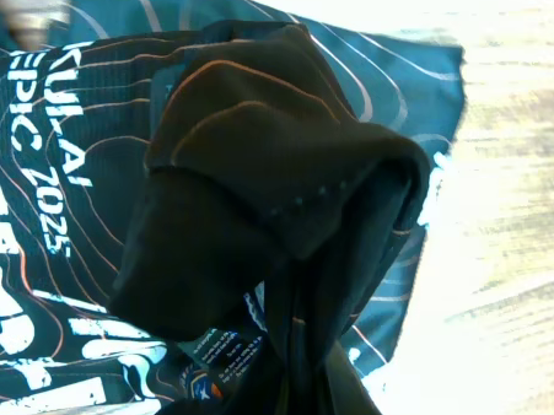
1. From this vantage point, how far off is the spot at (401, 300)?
roughly 21.2 cm
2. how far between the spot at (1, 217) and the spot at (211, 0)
roughly 11.7 cm
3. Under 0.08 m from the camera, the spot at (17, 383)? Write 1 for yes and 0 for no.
0
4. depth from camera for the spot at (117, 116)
roughly 14.3 cm
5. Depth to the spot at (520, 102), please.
roughly 19.7 cm
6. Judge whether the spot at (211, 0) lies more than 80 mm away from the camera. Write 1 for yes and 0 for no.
1
